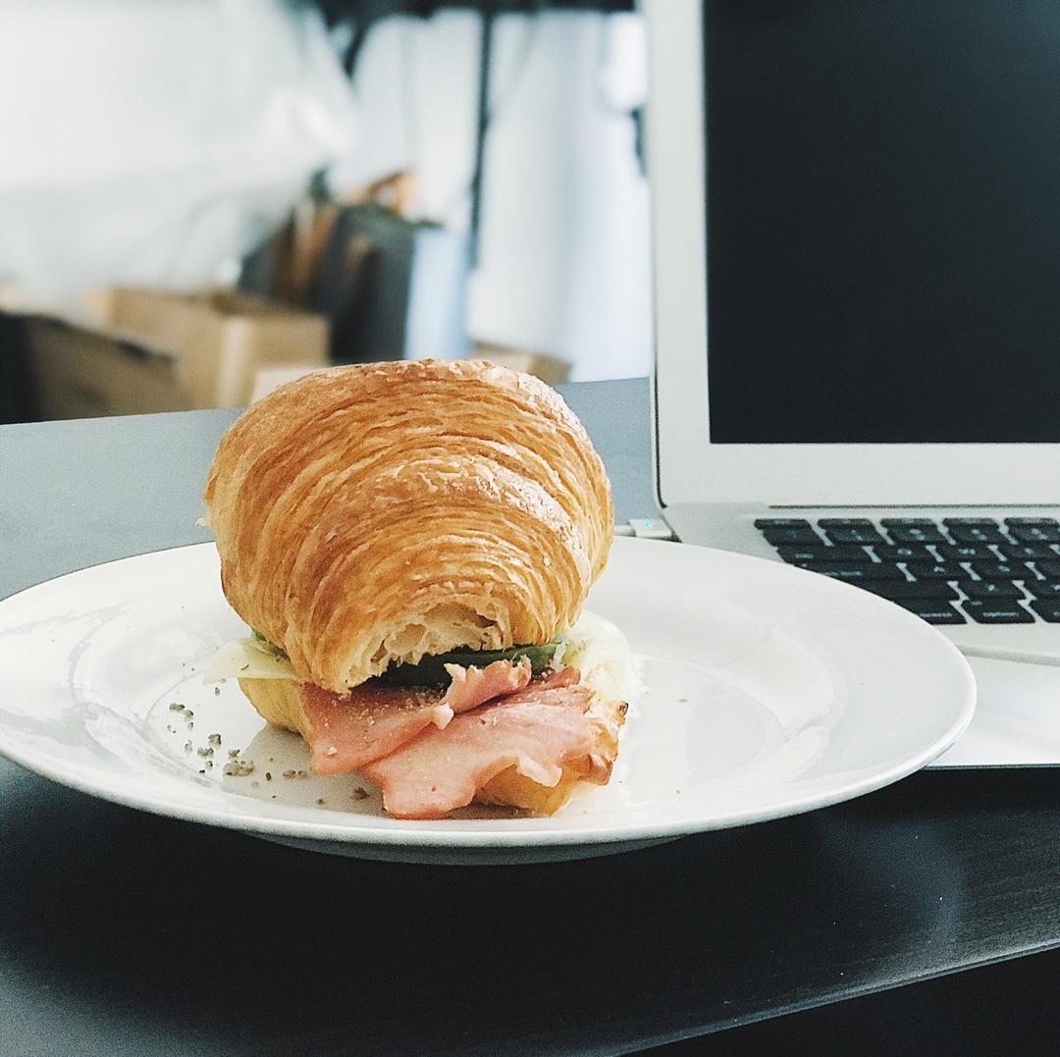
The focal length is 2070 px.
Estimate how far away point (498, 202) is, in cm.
272.2
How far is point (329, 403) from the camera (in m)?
0.479
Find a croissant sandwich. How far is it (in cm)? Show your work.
Position in the image: (424, 583)
Endpoints: (316, 373), (545, 813)
Size in pixels = sqrt((545 - 316)**2 + (813 - 373)**2) = 496 px
True size ~ 11.3 cm
Depth = focal length * true size / size in pixels = 2070 * 11.3 / 496 = 47.2 cm
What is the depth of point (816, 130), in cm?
64.3
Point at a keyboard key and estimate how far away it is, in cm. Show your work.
Position in the image: (855, 570)
Endpoints: (795, 563), (904, 573)
Size in pixels = sqrt((904 - 795)**2 + (573 - 563)**2) = 109 px
True size ~ 3.1 cm
Depth = focal length * true size / size in pixels = 2070 * 3.1 / 109 = 58.9 cm
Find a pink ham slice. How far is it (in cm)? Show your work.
Position in the image: (489, 749)
Endpoints: (383, 793), (591, 700)
Size in pixels = sqrt((591 - 383)**2 + (793 - 700)**2) = 228 px
True size ~ 4.8 cm
Depth = focal length * true size / size in pixels = 2070 * 4.8 / 228 = 43.6 cm
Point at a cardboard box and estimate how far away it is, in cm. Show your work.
Position in the image: (217, 338)
Endpoints: (94, 314), (328, 356)
Size in pixels = sqrt((328 - 94)**2 + (356 - 314)**2) = 238 px
True size ~ 28.1 cm
Depth = focal length * true size / size in pixels = 2070 * 28.1 / 238 = 244.4 cm
